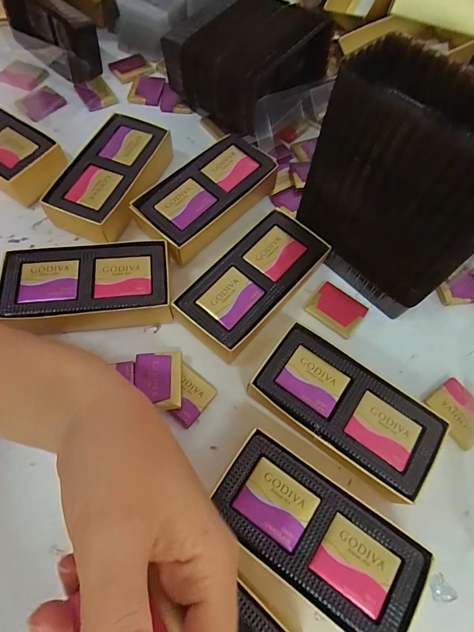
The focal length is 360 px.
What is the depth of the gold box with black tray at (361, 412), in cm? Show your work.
Edge pixels: (267, 358), (432, 467)
Actual size ≈ 12.9 cm
Size in pixels = sqrt((432 - 267)^2 + (467 - 358)^2) = 198 px
Depth = focal length * actual size / size in pixels = 360 * 12.9 / 198 = 23.5 cm
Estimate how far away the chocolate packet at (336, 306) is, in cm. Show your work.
Edge pixels: (314, 293), (358, 325)
Actual size ≈ 4.3 cm
Size in pixels = sqrt((358 - 314)^2 + (325 - 293)^2) = 54 px
Depth = focal length * actual size / size in pixels = 360 * 4.3 / 54 = 28.7 cm
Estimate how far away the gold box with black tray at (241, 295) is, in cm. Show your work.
Edge pixels: (303, 225), (198, 338)
Actual size ≈ 11.6 cm
Size in pixels = sqrt((303 - 198)^2 + (338 - 225)^2) = 154 px
Depth = focal length * actual size / size in pixels = 360 * 11.6 / 154 = 27.1 cm
